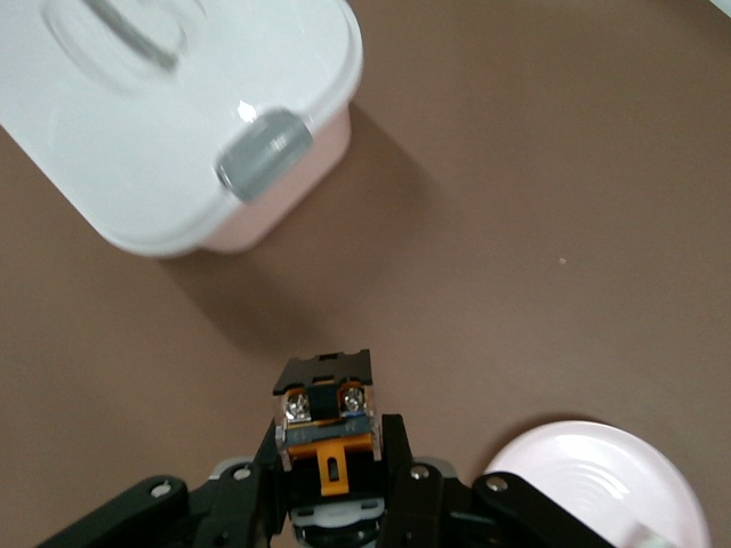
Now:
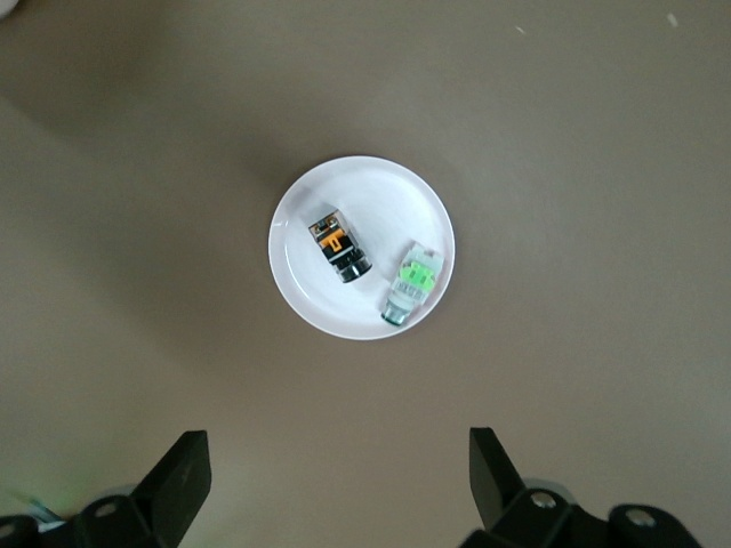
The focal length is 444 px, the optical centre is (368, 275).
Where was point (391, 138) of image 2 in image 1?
[610, 401]
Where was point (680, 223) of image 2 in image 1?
out of view
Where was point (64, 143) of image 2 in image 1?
[255, 362]
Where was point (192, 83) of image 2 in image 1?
[404, 322]
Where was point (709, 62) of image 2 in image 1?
out of view
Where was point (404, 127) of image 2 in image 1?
[625, 391]
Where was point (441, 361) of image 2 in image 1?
out of view
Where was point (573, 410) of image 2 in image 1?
out of view
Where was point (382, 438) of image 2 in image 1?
out of view
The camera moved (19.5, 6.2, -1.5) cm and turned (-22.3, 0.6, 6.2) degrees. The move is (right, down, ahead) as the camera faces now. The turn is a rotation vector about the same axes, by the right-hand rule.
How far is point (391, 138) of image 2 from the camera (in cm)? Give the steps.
In image 1: (610, 401)
Lens distortion: small
With the camera's turn undone = (610, 401) rotated by (22.3, -0.6, -6.2) degrees = (602, 199)
Parallax in x = 602 - 391 = 211 px
Pixels from centre = 602 - 368 = 234 px
Depth = (focal length * move right - pixels from centre * move ahead) / parallax = (444 * 19.5 - 234 * (-1.5)) / 211 = (8658 - (-351)) / 211 = 9009 / 211 = 42.7 cm
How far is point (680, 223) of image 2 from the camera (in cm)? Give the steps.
In image 1: out of view, so can't triangulate
Depth: about 42.4 cm
